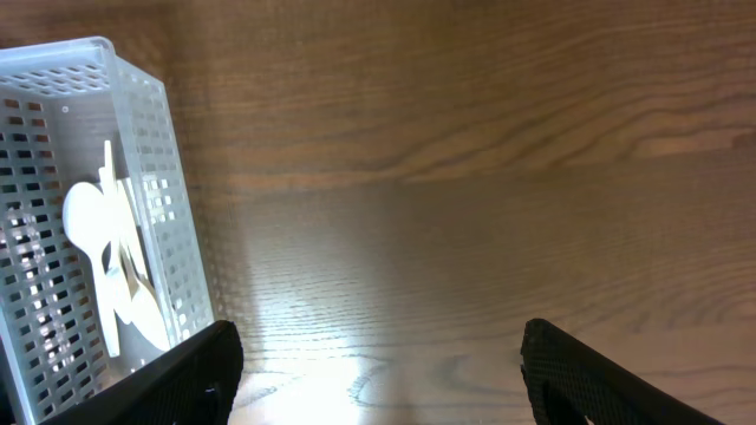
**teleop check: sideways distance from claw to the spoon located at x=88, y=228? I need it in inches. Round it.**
Should be 10 inches left.

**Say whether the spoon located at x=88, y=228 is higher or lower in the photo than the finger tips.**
The spoon located at x=88, y=228 is higher in the photo.

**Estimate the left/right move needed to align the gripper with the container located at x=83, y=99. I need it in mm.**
That's 262 millimetres left.

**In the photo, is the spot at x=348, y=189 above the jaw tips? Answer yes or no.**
Yes.

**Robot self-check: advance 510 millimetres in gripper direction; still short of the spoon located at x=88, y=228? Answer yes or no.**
no

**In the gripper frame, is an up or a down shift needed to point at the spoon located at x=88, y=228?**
Shift down.

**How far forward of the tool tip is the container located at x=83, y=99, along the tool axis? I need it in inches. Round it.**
About 11 inches along the axis.

